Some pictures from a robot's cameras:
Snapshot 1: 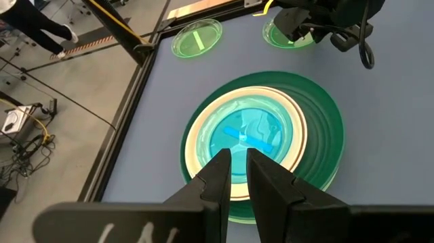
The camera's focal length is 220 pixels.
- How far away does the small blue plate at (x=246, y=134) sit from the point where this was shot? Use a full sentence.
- The small blue plate at (x=246, y=134) appears at a camera distance of 35.6 centimeters.
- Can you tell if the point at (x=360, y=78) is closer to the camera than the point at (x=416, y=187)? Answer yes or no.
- No
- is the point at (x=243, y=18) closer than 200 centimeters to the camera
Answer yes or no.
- Yes
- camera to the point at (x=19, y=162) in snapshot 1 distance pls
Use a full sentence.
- The camera depth at the point at (x=19, y=162) in snapshot 1 is 221.0 centimeters.
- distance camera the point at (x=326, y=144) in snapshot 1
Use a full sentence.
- The estimated depth of the point at (x=326, y=144) in snapshot 1 from the camera is 29.0 centimeters.
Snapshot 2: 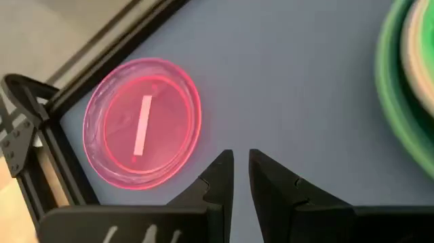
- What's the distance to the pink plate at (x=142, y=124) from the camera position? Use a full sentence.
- The camera is separated from the pink plate at (x=142, y=124) by 26.9 centimeters.
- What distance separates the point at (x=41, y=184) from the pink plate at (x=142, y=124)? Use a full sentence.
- Taking depth into account, the point at (x=41, y=184) and the pink plate at (x=142, y=124) are 15.2 centimeters apart.
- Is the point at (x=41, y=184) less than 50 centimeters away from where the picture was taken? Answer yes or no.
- Yes
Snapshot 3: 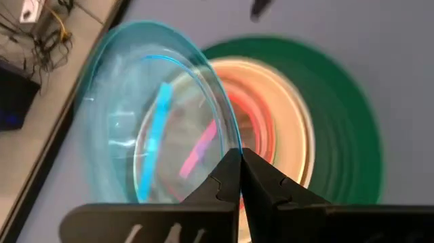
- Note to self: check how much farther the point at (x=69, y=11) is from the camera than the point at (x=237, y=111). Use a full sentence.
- With the point at (x=237, y=111) set to zero depth, the point at (x=69, y=11) sits at 213.5 centimeters.
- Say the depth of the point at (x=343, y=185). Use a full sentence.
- Looking through the camera, the point at (x=343, y=185) is about 17.1 centimeters away.
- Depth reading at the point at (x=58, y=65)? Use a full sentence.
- From the lens, the point at (x=58, y=65) is about 209.6 centimeters away.
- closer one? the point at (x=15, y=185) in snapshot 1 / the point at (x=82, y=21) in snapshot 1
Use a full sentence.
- Comparing how far the point at (x=15, y=185) in snapshot 1 and the point at (x=82, y=21) in snapshot 1 are from the camera, the nearer is the point at (x=15, y=185) in snapshot 1.
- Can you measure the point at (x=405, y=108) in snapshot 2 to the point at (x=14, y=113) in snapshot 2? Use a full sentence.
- Measured point to point, the point at (x=405, y=108) in snapshot 2 and the point at (x=14, y=113) in snapshot 2 are 44.2 centimeters apart.
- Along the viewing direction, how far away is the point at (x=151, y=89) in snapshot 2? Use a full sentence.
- The point at (x=151, y=89) in snapshot 2 has a depth from the camera of 27.5 centimeters.
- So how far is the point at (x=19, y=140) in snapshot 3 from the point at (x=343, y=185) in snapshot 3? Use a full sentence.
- The point at (x=19, y=140) in snapshot 3 and the point at (x=343, y=185) in snapshot 3 sit about 257.7 centimeters from each other.
